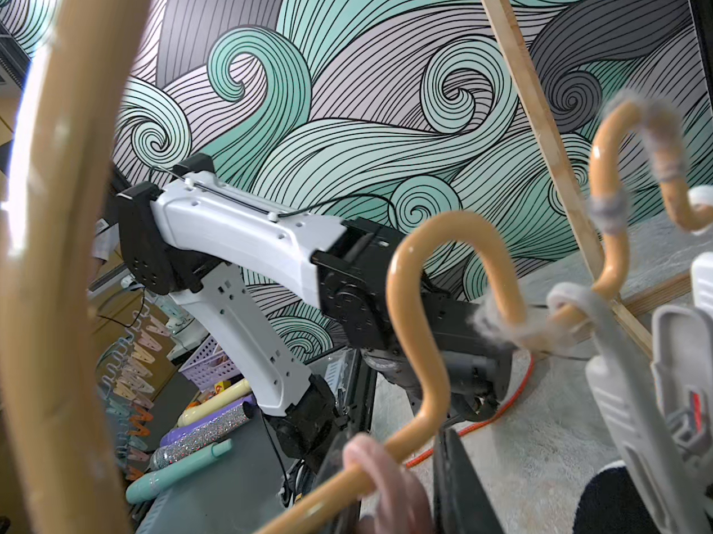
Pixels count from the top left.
Estimate the distance from the camera to the spot at column 426, row 50. Round it. Answer: 24 in
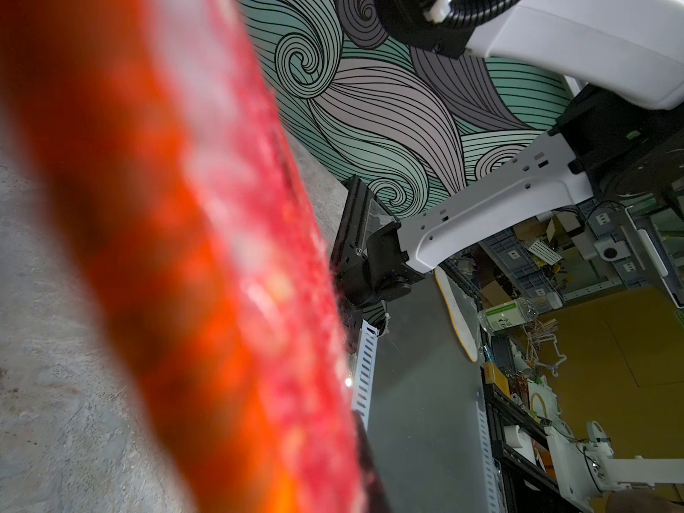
Estimate the distance from the camera to the spot at column 364, row 384. Round it. Answer: 17 in
